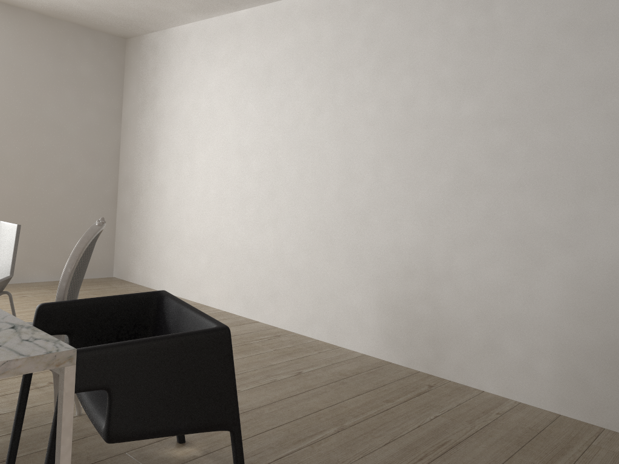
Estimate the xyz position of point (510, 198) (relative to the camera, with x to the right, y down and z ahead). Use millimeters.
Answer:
(1049, -175, 2799)

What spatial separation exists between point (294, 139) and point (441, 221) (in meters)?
1.29

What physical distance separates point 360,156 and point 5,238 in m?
2.04

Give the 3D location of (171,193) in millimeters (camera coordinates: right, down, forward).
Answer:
(-1227, -342, 4782)

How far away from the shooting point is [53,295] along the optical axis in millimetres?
4395

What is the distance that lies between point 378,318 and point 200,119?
233 centimetres

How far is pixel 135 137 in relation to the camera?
5187 mm

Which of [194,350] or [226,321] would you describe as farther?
[226,321]

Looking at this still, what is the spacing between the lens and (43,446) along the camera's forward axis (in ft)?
6.33

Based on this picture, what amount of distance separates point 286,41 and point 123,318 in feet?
8.69

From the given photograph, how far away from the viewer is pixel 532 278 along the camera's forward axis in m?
2.73

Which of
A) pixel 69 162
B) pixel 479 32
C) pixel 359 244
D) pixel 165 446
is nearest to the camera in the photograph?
pixel 165 446

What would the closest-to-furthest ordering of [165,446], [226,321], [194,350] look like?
[194,350] < [165,446] < [226,321]

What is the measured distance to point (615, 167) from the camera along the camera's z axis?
2482 millimetres

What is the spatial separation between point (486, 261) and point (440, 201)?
1.41 feet

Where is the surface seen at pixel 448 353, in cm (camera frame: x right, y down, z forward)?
(78, 68, 303)

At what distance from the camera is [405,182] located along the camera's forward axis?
3.21 meters

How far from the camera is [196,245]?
4.55 m

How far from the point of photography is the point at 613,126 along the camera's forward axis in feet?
8.16

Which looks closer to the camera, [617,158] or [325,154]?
[617,158]

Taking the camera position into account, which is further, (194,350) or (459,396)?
(459,396)

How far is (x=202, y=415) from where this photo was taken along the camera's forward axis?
1.48 m

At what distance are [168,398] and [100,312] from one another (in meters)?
0.55
